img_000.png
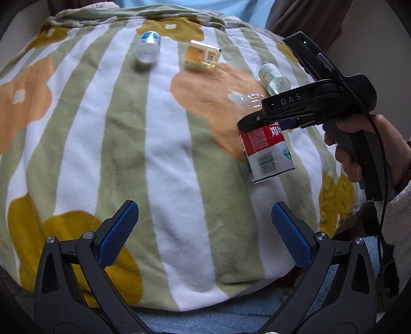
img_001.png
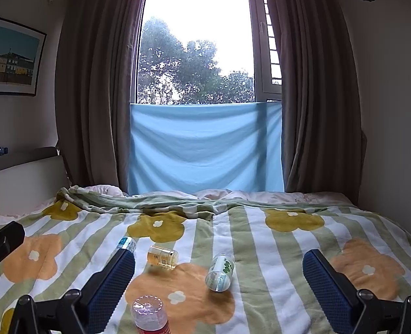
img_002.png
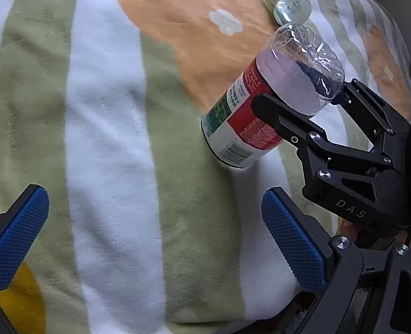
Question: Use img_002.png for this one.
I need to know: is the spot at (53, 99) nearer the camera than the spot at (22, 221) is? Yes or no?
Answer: no

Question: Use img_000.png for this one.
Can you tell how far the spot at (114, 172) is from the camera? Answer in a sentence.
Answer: It's about 18.8 cm away.

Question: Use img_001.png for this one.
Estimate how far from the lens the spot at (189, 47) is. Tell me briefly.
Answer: 129.1 cm or so.

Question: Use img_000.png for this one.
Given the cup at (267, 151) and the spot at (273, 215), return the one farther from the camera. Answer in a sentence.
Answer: That's the cup at (267, 151).

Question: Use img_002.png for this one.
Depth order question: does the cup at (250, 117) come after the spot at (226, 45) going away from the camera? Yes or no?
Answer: no

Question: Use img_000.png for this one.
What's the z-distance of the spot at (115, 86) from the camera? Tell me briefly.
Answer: 25.7 cm.

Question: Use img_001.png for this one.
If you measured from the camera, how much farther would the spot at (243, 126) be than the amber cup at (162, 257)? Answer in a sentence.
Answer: My estimate is 80.5 cm.

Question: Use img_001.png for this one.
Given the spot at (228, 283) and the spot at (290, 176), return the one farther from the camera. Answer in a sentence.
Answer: The spot at (290, 176) is deeper.

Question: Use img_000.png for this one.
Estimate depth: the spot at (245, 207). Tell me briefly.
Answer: Roughly 21.1 cm from the viewpoint.

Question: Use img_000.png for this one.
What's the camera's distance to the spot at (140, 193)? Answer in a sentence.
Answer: It's about 18.3 cm away.

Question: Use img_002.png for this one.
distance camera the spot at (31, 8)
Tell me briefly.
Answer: About 16.9 cm from the camera.

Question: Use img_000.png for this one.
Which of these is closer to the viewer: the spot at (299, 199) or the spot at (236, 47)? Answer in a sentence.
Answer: The spot at (299, 199) is closer.

